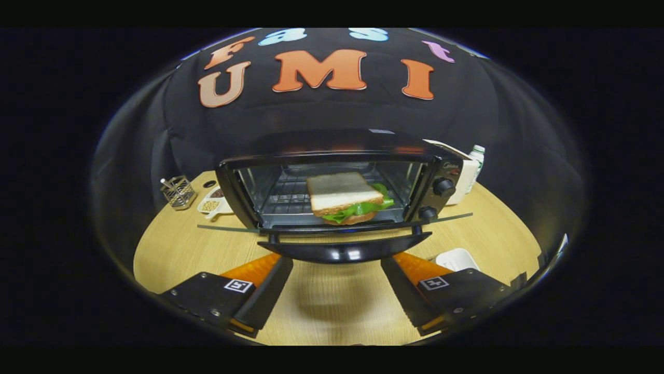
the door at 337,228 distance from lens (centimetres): 29.1
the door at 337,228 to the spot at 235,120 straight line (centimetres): 77.2
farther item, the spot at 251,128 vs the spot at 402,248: spot at 251,128
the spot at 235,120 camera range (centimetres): 64.7
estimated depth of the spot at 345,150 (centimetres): 20.6
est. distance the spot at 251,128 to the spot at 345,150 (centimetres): 70.1
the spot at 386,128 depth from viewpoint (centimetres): 71.8
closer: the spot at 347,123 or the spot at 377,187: spot at 377,187
